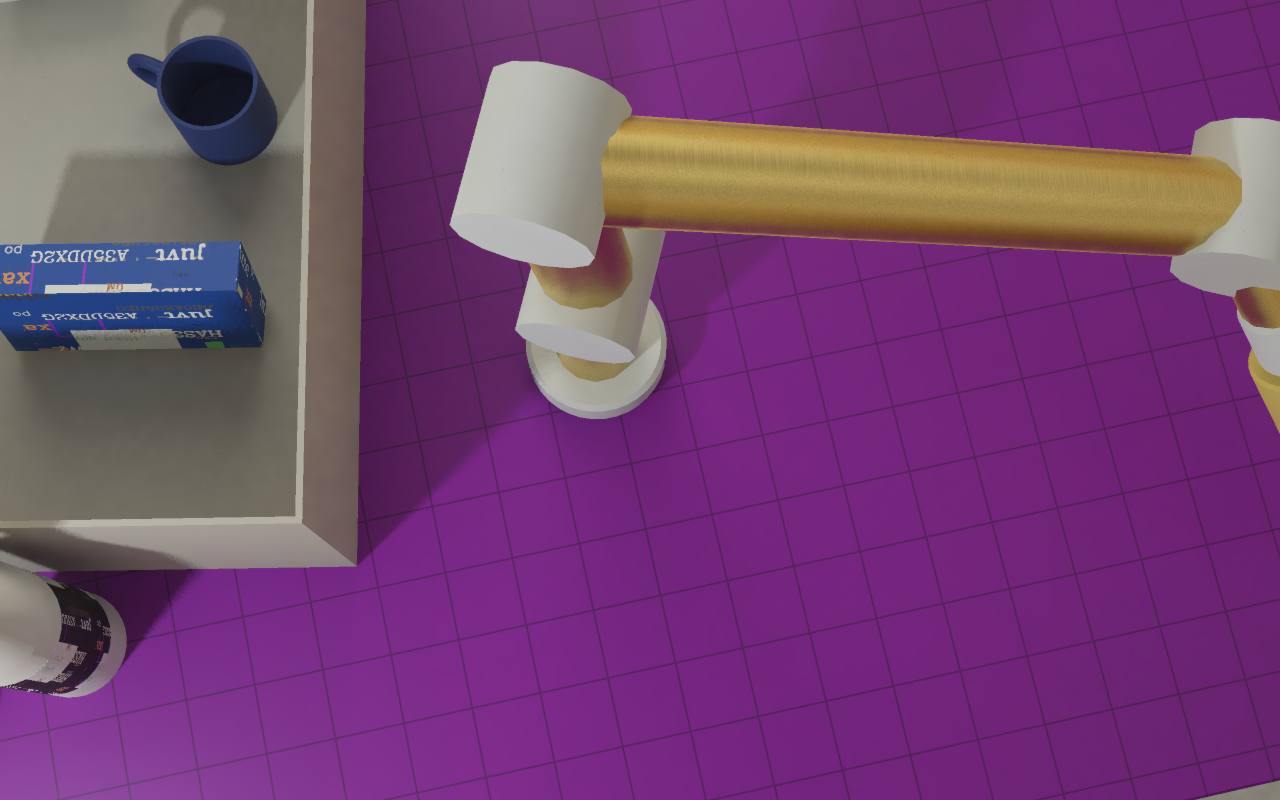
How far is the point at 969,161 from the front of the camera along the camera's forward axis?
39.20 inches

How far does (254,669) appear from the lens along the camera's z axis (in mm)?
1291

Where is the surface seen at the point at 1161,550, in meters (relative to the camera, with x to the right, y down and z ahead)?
(0.380, 0.110, 1.311)

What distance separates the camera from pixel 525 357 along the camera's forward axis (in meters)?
1.34

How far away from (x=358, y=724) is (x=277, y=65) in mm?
505

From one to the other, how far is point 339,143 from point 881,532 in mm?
478

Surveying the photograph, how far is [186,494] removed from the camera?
51.75 inches

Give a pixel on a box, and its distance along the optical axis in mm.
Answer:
(130, 296), 1250 mm

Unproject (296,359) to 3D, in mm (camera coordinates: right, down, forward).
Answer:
(-255, -30, 1336)

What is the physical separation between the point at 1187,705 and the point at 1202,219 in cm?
41.4

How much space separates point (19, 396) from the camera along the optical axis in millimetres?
1329

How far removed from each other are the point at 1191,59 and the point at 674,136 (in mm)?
614

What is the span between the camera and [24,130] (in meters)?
1.37

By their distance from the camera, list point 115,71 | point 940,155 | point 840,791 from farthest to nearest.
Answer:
point 115,71, point 840,791, point 940,155

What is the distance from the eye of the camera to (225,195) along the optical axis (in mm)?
1362

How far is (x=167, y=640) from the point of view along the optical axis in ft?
4.25

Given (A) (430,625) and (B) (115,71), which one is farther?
(B) (115,71)

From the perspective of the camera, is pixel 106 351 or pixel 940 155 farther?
pixel 106 351
